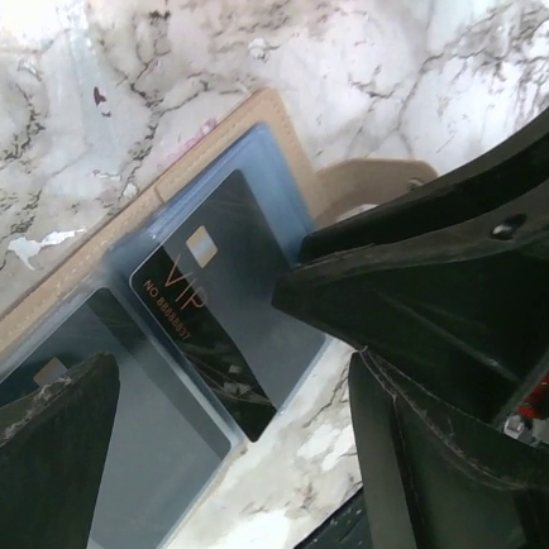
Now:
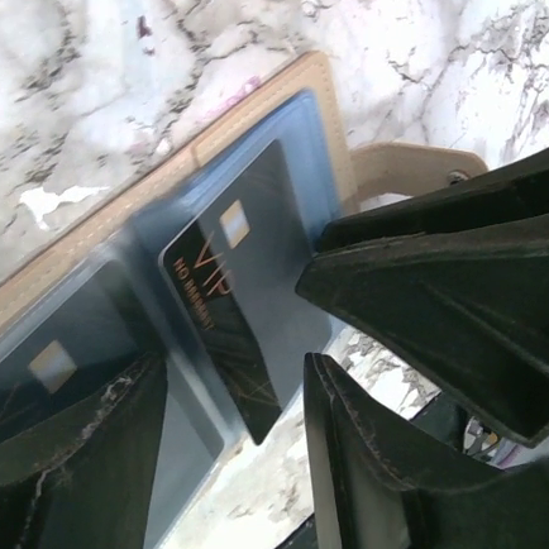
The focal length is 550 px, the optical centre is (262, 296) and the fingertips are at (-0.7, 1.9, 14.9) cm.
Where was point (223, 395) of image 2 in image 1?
[214, 399]
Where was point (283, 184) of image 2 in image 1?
[251, 207]
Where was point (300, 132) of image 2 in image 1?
[260, 160]
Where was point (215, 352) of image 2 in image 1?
[196, 359]
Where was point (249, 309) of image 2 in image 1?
[227, 320]
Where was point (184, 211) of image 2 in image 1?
[149, 240]
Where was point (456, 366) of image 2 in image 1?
[420, 361]
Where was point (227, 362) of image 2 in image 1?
[210, 368]
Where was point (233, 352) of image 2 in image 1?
[214, 359]
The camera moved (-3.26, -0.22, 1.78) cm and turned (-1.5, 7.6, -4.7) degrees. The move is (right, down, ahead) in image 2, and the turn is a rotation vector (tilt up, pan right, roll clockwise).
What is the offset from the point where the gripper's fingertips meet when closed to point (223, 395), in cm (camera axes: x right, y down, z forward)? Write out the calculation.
Same point in image 1: (214, 399)
Lens distortion: small
With the camera's turn undone = (214, 399) rotated by (1.5, -7.6, 4.7) degrees = (132, 379)
Disparity in x = 132 - 223 = -91 px
Pixels from centre = 132 - 262 = -130 px
Depth = (focal length * move right - pixels from centre * move ahead) / disparity = (550 * (-3.26) - (-130) * 1.78) / (-91) = (-1793 - (-231.4)) / (-91) = -1561.6 / (-91) = 17.2 cm
Right of the camera = (x - centre x) * depth / focal length = (223 - 262) * 17.2 / 550 = -1.2 cm
Down from the camera = (y - centre y) * depth / focal length = (395 - 296) * 17.2 / 550 = 3.1 cm
Offset = (right, down, depth) - fingertips = (-1.2, 3.1, 17.2) - (-0.7, 1.9, 14.9) = (-0.5, 1.2, 2.3) cm
Would the fingertips close on that exact spot? no
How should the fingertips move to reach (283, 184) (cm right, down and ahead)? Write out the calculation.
Same point in image 1: (251, 207)
Lens distortion: small
With the camera's turn undone = (251, 207) rotated by (1.5, -7.6, 4.7) degrees = (185, 187)
Disparity in x = 185 - 283 = -98 px
Pixels from centre = 185 - 262 = -77 px
Depth = (focal length * move right - pixels from centre * move ahead) / disparity = (550 * (-3.26) - (-77) * 1.78) / (-98) = (-1793 - (-137.06)) / (-98) = -1655.94 / (-98) = 16.9 cm
Right of the camera = (x - centre x) * depth / focal length = (283 - 262) * 16.9 / 550 = 0.6 cm
Down from the camera = (y - centre y) * depth / focal length = (184 - 296) * 16.9 / 550 = -3.4 cm
Offset = (right, down, depth) - fingertips = (0.6, -3.4, 16.9) - (-0.7, 1.9, 14.9) = (1.3, -5.3, 2.0) cm
Would the fingertips close on that exact spot? no
